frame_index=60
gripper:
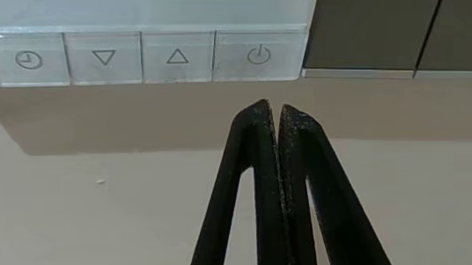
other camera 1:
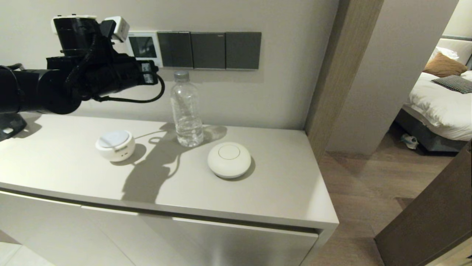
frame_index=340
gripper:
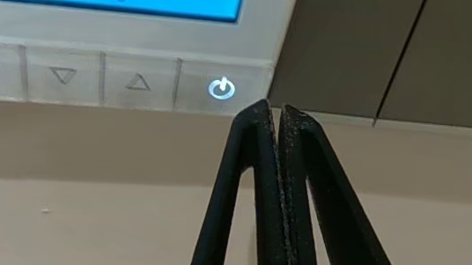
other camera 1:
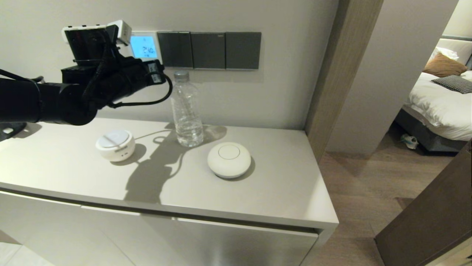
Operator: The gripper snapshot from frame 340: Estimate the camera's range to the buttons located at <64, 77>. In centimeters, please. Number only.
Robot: 12.3
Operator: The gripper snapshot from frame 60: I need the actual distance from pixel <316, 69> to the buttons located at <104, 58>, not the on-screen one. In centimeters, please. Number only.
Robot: 5.0
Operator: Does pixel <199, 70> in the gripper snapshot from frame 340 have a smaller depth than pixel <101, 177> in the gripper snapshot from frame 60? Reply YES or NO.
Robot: YES.
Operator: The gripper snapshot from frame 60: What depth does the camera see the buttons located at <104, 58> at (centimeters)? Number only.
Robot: 12.7
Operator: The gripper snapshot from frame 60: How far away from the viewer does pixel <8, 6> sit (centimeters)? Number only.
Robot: 11.5
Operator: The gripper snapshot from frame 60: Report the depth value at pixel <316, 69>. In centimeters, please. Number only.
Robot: 14.0
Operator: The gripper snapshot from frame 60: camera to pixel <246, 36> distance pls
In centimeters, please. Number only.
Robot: 12.7
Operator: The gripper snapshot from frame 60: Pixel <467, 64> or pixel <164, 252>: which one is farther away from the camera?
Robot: pixel <164, 252>
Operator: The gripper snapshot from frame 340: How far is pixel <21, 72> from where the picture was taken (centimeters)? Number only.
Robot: 12.1
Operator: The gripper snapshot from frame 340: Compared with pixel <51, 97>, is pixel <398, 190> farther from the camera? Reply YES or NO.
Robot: YES.
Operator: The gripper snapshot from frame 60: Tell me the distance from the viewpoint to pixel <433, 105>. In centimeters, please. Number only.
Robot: 17.9
